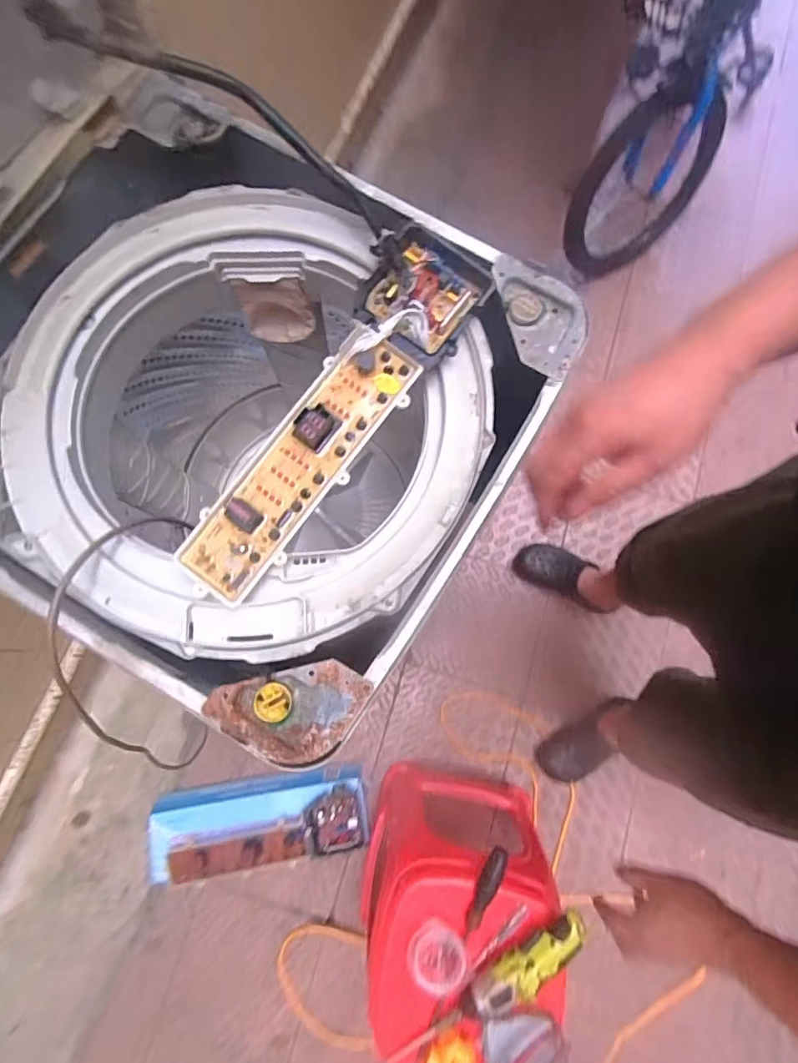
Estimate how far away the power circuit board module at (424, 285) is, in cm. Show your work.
Edges: (374, 246), (470, 314)
Physical size across the line of sight ≈ 12.2 cm
Size in the image = √((470 - 374)² + (314 - 246)²) = 118 px
Focal length ≈ 510 px
Depth = focal length · physical size / size in the image = 510 · 12.2 / 118 = 52.7 cm
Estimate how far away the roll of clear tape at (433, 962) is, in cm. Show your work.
Edges: (435, 918), (435, 998)
Physical size across the line of sight ≈ 11.2 cm
Size in the image = 998 - 918 = 80 px
Depth = focal length · physical size / size in the image = 510 · 11.2 / 80 = 71.4 cm
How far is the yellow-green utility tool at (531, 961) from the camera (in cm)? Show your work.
Edges: (465, 1011), (581, 918)
Physical size across the line of sight ≈ 20.8 cm
Size in the image = √((581 - 465)² + (1011 - 918)²) = 149 px
Depth = focal length · physical size / size in the image = 510 · 20.8 / 149 = 71.2 cm
